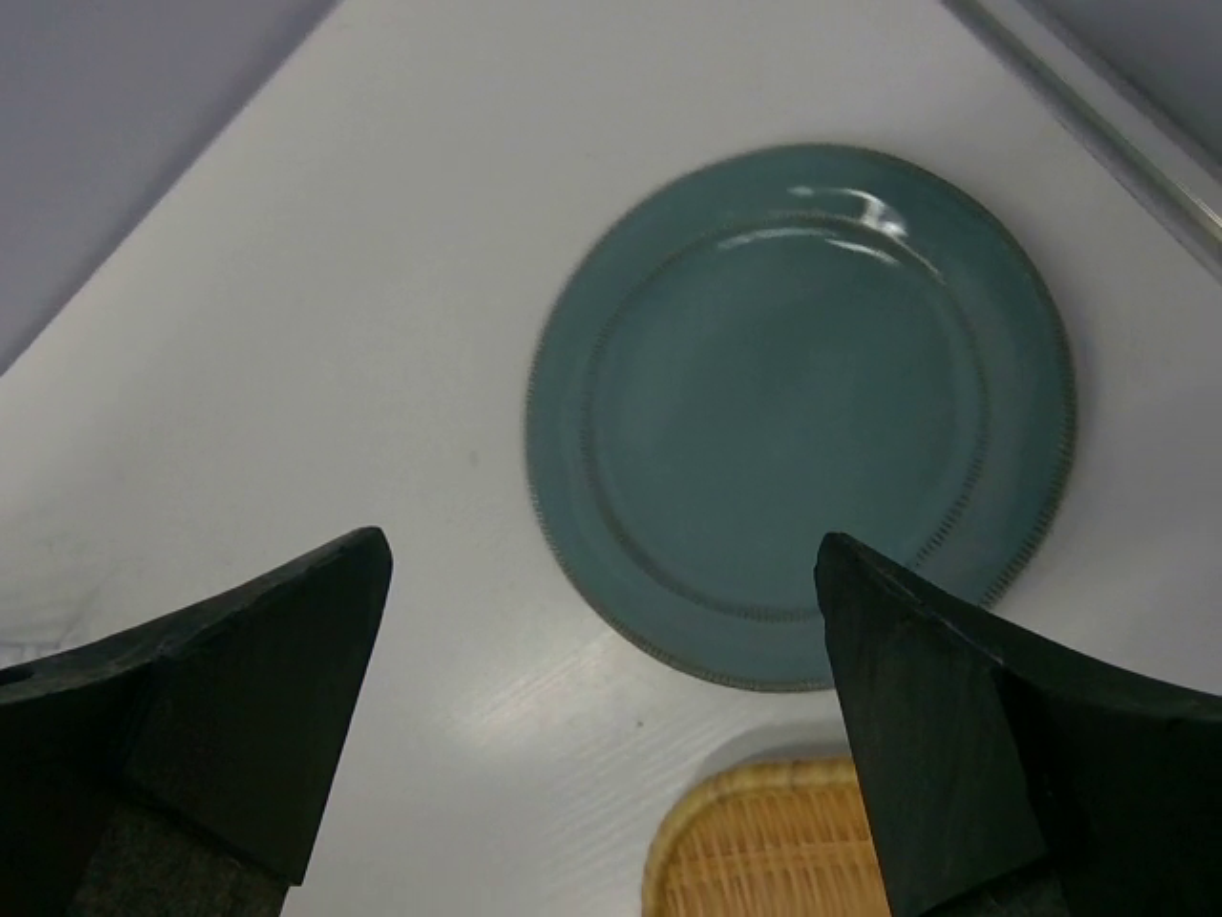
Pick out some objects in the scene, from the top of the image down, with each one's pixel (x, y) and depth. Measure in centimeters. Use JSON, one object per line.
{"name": "green plate", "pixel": [774, 352], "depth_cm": 31.4}
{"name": "wicker basket", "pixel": [776, 839], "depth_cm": 28.6}

